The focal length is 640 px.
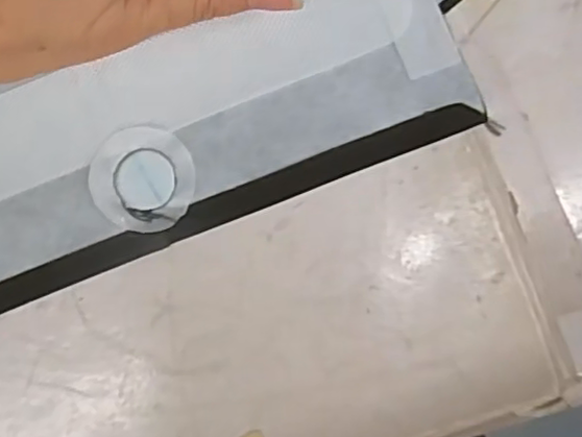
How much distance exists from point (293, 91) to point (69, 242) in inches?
3.77

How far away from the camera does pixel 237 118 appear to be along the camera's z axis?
0.730ft

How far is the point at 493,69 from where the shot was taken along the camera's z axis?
0.26 metres

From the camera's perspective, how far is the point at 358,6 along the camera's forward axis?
0.736ft

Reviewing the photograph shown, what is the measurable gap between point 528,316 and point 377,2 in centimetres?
11.6

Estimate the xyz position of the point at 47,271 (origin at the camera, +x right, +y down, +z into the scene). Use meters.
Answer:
(-0.087, 0.019, 0.221)

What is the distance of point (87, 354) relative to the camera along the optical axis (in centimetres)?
22.6

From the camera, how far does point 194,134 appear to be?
222mm

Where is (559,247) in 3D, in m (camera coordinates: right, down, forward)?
(0.096, 0.008, 0.266)

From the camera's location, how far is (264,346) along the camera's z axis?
9.11 inches

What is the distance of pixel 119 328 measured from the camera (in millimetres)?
226

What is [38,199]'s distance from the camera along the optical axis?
21.7 centimetres

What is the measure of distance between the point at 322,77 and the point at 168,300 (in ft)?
0.31

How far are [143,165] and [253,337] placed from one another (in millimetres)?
70

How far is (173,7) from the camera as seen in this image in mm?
186

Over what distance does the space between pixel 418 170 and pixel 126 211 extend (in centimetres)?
10.1

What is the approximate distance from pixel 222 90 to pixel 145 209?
0.05 metres

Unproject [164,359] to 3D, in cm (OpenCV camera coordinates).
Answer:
(-4.5, 4.7, 22.8)
